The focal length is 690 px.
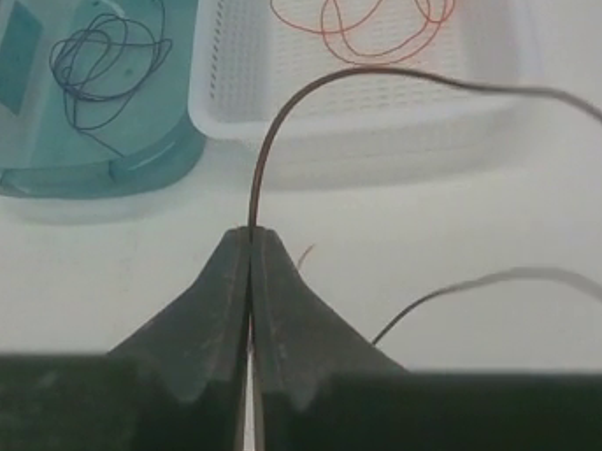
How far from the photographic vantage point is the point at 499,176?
56.8 cm

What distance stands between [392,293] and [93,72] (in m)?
0.402

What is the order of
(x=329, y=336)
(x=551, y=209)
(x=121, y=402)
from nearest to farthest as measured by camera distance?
(x=121, y=402) < (x=329, y=336) < (x=551, y=209)

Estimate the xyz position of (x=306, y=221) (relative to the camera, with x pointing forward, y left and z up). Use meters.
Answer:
(0.580, -0.004, 0.004)

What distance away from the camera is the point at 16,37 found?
0.690 meters

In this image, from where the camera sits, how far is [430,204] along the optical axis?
56.7cm

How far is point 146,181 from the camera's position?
574 mm

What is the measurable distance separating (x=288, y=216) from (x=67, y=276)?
202 mm

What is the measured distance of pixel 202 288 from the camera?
0.348 feet

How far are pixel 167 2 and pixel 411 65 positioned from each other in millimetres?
292

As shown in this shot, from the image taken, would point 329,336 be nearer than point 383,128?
Yes

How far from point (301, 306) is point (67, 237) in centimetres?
55.9

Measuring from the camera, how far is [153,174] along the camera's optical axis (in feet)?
1.834

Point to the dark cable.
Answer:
(260, 162)

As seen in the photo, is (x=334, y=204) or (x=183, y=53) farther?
(x=183, y=53)

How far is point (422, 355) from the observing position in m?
0.510

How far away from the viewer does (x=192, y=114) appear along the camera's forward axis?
526 mm

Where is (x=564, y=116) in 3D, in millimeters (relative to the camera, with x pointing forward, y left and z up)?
(583, -220, 92)
